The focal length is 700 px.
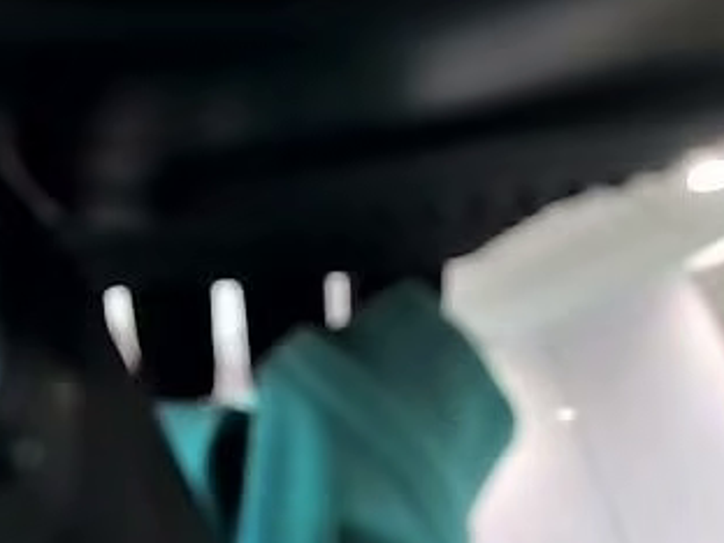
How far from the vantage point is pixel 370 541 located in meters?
0.08

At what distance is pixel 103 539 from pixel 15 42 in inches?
1.52

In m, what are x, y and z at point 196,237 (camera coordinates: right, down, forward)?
(-0.016, -0.003, 0.067)

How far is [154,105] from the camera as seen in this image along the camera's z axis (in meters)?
0.05

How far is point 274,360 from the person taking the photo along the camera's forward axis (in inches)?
3.42

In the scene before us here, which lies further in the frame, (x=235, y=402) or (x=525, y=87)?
(x=235, y=402)

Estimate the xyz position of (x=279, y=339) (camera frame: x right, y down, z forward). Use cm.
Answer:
(-1.3, 1.1, 10.7)

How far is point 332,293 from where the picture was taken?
0.335 ft

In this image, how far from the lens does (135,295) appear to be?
9.7 cm

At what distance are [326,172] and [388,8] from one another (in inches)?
0.64

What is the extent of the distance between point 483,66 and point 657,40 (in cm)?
1.3

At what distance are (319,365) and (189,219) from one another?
1.10 inches

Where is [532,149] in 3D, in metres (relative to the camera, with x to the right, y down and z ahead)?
(0.015, -0.011, 0.066)

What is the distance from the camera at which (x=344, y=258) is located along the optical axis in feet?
0.25

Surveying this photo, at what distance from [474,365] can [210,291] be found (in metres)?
0.04

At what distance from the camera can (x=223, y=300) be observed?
4.27 inches

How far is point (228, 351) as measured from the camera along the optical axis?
112mm

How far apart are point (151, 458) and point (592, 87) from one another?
49mm

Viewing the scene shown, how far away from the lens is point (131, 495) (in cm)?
5.8

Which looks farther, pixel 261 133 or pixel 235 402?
pixel 235 402

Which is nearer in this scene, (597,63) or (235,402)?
(597,63)
